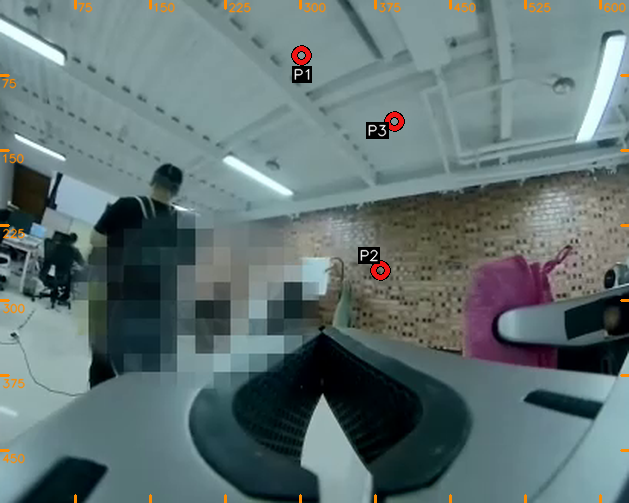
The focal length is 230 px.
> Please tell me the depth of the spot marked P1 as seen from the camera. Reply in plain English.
Along the camera's viewing axis, the spot marked P1 is 1.52 m out.
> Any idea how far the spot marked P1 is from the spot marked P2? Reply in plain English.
From the spot marked P1 to the spot marked P2 it is 2.58 m.
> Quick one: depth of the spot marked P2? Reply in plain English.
Seen from the camera, the spot marked P2 lies at a depth of 2.95 m.
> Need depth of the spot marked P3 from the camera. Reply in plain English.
The spot marked P3 has a depth from the camera of 2.17 m.
